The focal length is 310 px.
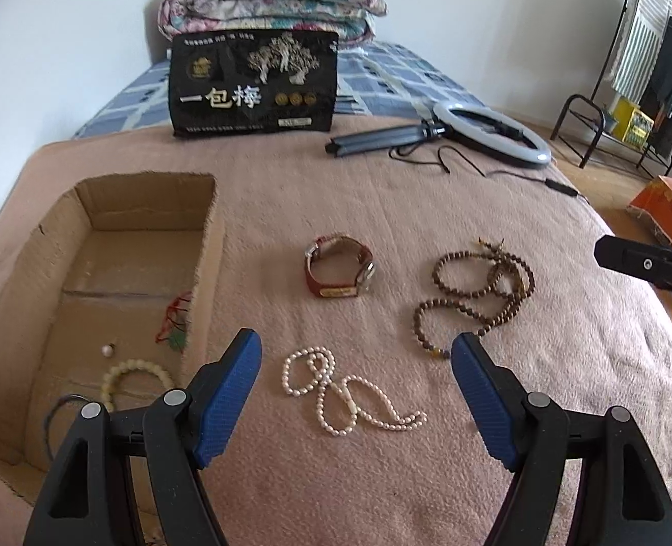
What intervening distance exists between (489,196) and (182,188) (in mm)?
365

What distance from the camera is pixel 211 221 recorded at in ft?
0.66

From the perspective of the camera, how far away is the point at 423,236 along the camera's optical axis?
1.008 ft

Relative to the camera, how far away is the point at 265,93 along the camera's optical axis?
370mm

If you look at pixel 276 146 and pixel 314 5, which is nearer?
pixel 276 146

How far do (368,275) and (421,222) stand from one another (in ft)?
0.37

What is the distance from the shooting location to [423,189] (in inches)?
14.24

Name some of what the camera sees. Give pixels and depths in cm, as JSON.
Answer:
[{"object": "box", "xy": [97, 289], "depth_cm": 21.6}, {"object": "pearls", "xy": [348, 397], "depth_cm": 19.3}]

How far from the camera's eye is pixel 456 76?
1.40 m

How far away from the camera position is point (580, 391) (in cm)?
20.3

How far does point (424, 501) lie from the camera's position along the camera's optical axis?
0.505 feet

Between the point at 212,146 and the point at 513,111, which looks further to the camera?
the point at 513,111

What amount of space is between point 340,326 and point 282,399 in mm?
70

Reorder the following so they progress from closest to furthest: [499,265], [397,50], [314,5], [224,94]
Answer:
1. [499,265]
2. [224,94]
3. [314,5]
4. [397,50]

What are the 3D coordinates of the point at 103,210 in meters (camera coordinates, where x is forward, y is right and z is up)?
(0.246, -0.233, 0.057)

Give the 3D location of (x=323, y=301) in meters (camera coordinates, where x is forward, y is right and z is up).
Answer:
(0.247, -0.010, -0.022)

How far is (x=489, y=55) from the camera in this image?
129.1 cm

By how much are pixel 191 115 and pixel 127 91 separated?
0.51 metres
